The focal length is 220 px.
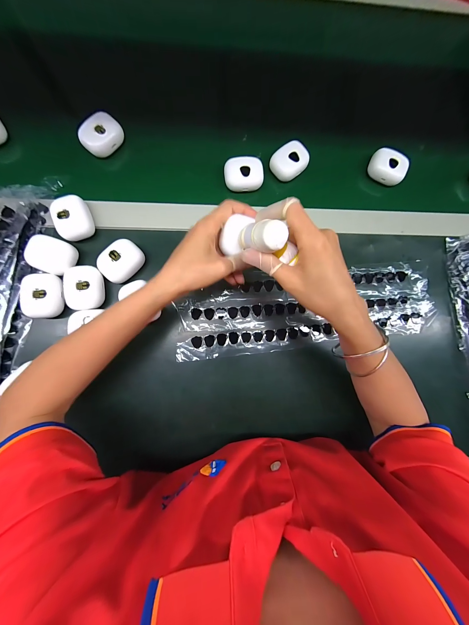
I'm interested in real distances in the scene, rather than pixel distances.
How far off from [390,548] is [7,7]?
94.5 cm

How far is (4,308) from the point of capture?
293 millimetres

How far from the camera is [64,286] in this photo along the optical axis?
0.970ft

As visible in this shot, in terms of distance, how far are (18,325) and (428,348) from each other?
603 mm

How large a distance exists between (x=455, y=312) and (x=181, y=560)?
18.85 inches

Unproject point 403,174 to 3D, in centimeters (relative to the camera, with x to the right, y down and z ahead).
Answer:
(27.2, -22.2, 36.1)

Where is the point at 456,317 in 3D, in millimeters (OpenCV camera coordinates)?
(360, 8, 364)

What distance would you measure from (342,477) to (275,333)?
0.602 ft

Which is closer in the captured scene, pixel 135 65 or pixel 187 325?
pixel 187 325

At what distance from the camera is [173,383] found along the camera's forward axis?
0.316 metres

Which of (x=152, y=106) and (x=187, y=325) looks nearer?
(x=187, y=325)

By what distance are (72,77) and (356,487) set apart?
90.9 centimetres

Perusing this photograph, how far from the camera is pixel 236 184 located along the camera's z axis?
343 millimetres

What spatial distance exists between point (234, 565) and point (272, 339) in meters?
0.237

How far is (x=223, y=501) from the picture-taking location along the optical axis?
19.8 cm

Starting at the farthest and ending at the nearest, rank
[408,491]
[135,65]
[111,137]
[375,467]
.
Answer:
[135,65] > [111,137] > [375,467] > [408,491]

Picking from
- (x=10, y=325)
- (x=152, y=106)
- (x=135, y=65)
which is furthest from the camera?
(x=152, y=106)

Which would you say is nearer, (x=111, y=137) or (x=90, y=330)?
(x=90, y=330)

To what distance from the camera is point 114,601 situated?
0.136m

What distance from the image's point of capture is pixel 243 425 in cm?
33.4

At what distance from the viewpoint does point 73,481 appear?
0.186 metres

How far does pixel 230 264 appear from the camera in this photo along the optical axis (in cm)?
22.6

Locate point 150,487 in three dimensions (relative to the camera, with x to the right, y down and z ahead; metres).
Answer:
(-0.087, 0.181, 0.232)
